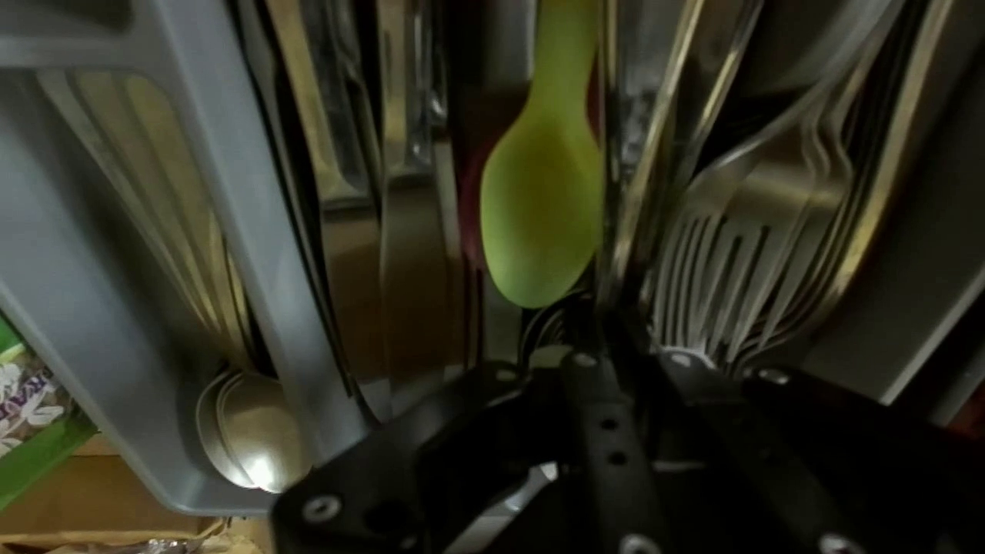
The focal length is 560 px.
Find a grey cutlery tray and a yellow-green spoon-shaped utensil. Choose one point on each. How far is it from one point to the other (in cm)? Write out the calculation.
Grey cutlery tray: at (90, 302), depth: about 17.3 cm
Yellow-green spoon-shaped utensil: at (542, 174), depth: about 13.5 cm
Difference in the image plane: about 13.9 cm
Depth difference = 17.3 - 13.5 = 3.8 cm
Distance = sqrt(difference in the image plane^2 + depth difference^2) = sqrt(13.9^2 + 3.8^2) = 14.4 cm
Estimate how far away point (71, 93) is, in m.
0.146
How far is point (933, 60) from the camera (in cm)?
12.9
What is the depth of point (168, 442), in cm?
21.4
